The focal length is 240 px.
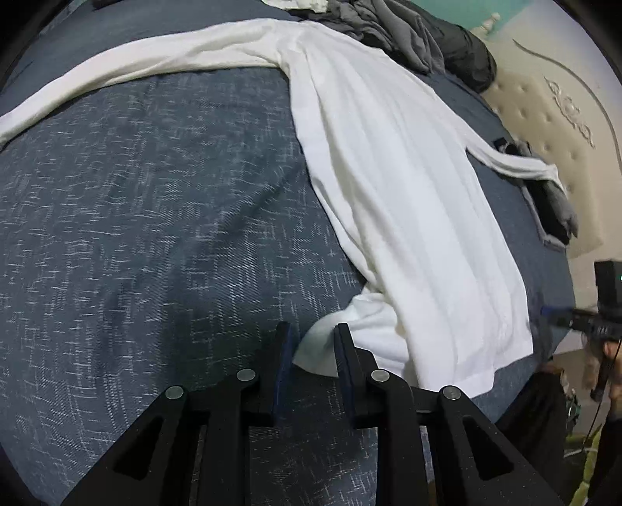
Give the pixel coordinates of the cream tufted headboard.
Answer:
(544, 116)

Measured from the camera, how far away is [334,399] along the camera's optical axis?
0.357ft

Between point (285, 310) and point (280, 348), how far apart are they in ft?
0.11

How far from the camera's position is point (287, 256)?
0.13 m

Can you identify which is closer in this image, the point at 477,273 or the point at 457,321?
the point at 457,321

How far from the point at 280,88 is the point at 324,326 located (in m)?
0.21

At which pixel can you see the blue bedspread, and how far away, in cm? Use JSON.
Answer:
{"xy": [155, 214], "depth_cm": 10.8}

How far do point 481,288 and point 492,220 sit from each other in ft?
0.42

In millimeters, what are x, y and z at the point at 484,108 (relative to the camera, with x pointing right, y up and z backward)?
(689, 611, -620)

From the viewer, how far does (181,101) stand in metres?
0.14

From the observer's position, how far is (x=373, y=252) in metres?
0.14

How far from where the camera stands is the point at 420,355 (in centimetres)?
11.6

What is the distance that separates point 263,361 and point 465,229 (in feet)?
0.71

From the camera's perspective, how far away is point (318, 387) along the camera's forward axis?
109mm

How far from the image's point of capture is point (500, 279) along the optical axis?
19.7 cm

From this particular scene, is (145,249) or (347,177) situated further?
(347,177)

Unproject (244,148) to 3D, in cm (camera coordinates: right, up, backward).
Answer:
(-4.5, 7.6, -14.5)

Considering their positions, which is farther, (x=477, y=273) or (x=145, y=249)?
(x=477, y=273)

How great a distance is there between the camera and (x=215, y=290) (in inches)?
4.18
